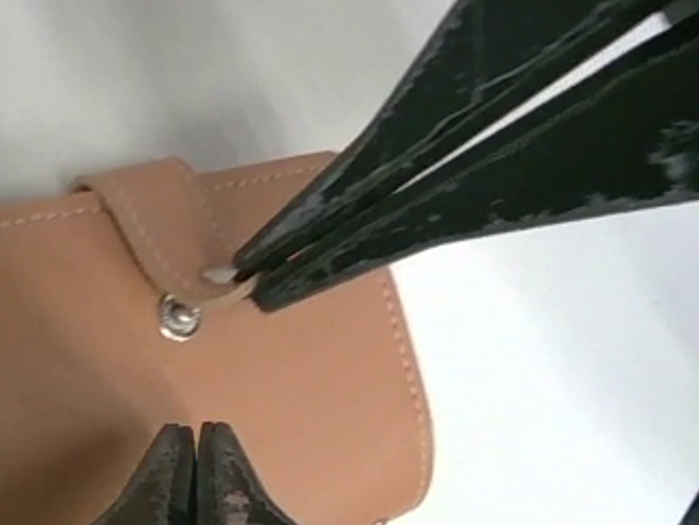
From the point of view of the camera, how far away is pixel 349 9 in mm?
238

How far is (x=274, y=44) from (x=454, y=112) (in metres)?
0.108

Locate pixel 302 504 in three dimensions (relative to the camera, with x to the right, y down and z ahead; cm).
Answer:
(-1.0, 4.7, 17.9)

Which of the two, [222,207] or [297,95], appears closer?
[222,207]

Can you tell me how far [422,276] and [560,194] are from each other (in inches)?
4.75

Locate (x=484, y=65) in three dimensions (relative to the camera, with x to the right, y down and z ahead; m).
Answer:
(0.015, -0.023, 0.115)

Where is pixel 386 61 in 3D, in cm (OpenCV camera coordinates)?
(0.8, -5.0, 24.3)

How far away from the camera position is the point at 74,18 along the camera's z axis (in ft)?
0.605

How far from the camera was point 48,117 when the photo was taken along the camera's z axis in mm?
175

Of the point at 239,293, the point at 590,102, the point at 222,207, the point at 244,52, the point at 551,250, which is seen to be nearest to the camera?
the point at 590,102

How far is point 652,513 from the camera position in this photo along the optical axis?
275mm

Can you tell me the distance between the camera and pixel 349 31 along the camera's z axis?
0.236 m

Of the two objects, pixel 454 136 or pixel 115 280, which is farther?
pixel 115 280

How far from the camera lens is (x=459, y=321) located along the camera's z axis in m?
0.240

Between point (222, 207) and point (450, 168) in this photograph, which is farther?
point (222, 207)

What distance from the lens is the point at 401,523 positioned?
0.212m

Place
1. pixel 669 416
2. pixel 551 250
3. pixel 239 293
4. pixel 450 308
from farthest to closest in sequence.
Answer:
pixel 669 416
pixel 551 250
pixel 450 308
pixel 239 293

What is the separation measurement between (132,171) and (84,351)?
1.44 inches

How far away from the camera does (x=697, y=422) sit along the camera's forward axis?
300mm

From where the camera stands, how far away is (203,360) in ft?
0.559

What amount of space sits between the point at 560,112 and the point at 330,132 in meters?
0.117

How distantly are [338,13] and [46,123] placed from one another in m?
0.089

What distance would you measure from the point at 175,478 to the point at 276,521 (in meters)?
0.019
